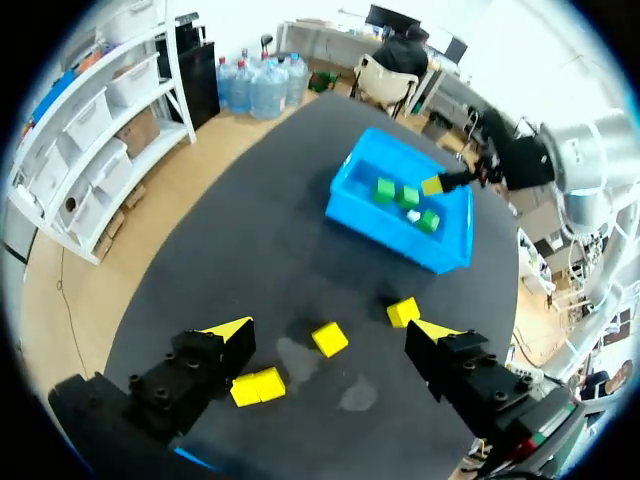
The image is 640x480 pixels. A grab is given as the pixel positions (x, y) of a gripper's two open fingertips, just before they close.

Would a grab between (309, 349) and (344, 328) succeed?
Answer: Yes

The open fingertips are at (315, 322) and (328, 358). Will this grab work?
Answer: Yes

